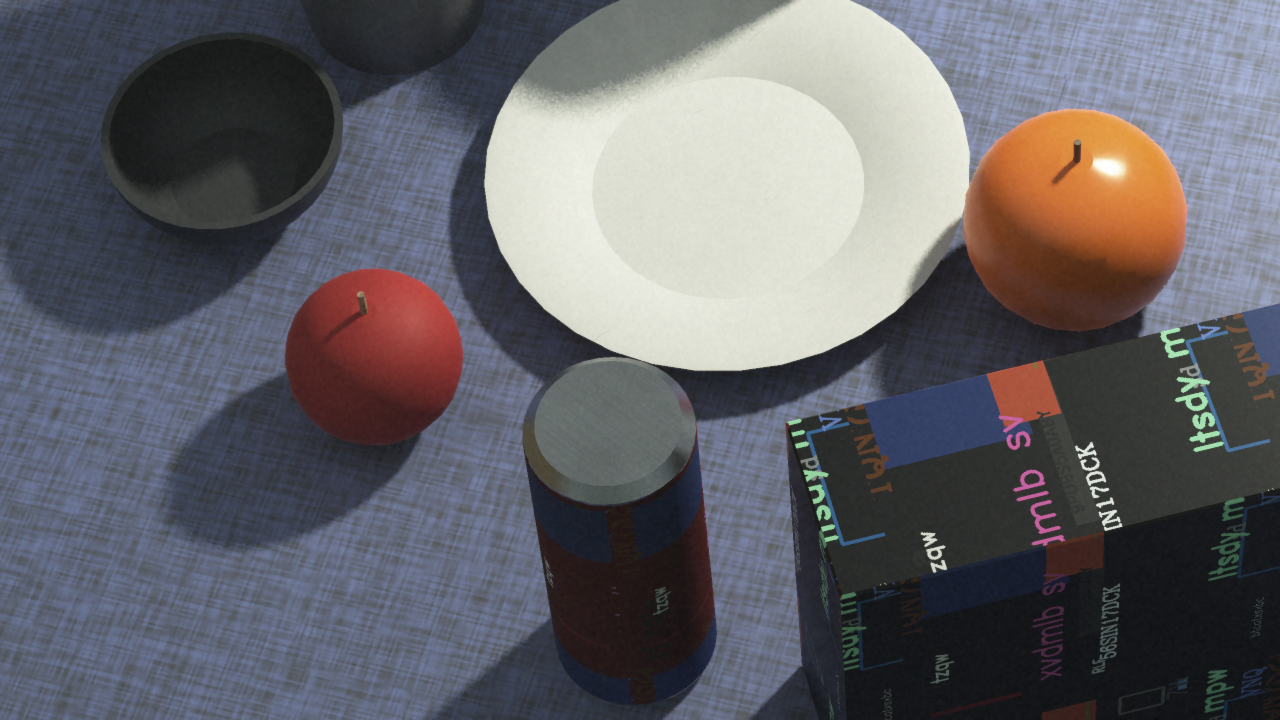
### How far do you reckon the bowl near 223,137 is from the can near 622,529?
0.30 metres

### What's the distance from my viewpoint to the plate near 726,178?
1.52 metres

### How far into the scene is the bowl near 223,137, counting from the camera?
1.54 metres

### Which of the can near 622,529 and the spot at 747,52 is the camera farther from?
The spot at 747,52

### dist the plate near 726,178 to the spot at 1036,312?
0.13 metres

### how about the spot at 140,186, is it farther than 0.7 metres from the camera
Yep

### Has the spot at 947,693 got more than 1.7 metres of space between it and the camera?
Nope

